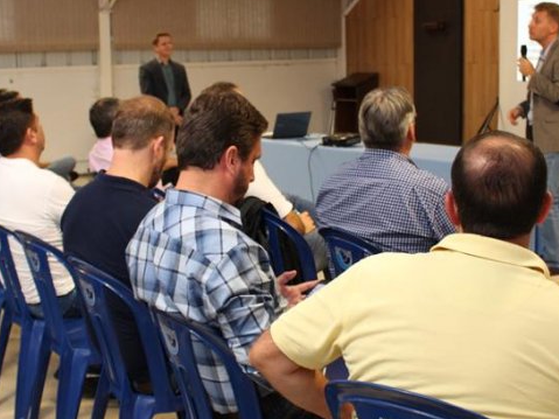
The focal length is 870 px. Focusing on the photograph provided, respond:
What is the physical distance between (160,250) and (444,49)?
8.46 m

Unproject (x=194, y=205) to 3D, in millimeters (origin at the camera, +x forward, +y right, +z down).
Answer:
(2057, -202, -8)

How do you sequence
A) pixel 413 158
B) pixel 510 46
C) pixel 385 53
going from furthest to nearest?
1. pixel 385 53
2. pixel 510 46
3. pixel 413 158

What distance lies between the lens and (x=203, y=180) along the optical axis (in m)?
2.12

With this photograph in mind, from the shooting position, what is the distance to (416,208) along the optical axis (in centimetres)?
270

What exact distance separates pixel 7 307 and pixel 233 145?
5.70 feet

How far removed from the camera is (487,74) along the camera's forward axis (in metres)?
9.50

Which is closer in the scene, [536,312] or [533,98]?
[536,312]

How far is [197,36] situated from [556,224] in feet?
21.7

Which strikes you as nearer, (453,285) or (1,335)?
(453,285)

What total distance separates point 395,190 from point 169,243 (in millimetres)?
949

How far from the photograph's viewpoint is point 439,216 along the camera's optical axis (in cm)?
271

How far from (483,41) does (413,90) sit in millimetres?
1260

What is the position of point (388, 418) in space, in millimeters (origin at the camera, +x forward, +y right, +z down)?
(1381, 173, 332)

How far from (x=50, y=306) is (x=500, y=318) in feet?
6.21

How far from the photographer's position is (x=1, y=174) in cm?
338

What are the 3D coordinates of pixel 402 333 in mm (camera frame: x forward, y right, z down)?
(1387, 196, 198)

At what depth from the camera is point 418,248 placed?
107 inches

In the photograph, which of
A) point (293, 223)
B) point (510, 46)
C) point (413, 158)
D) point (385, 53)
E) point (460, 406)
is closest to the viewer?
point (460, 406)

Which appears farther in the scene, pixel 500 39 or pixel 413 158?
pixel 500 39

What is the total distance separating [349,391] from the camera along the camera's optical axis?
4.62ft

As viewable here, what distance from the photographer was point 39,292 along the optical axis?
294 cm

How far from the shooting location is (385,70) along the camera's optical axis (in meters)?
11.1
